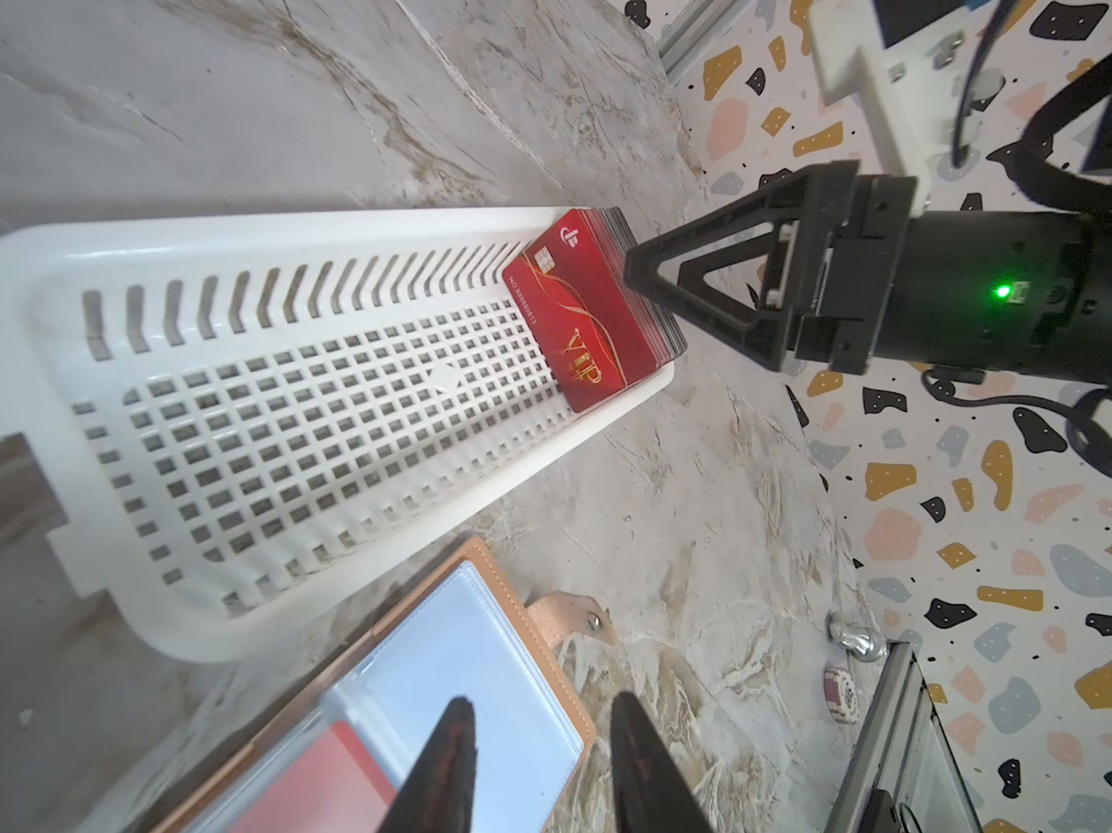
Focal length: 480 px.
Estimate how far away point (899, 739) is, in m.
0.453
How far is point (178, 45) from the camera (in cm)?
18.7
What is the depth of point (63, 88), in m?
0.158
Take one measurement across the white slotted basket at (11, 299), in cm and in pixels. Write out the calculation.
True size ≈ 17.9 cm
Opposite edges: (55, 495), (496, 207)
Size in the image = √((496 − 55)² + (495 − 207)²) = 527 px
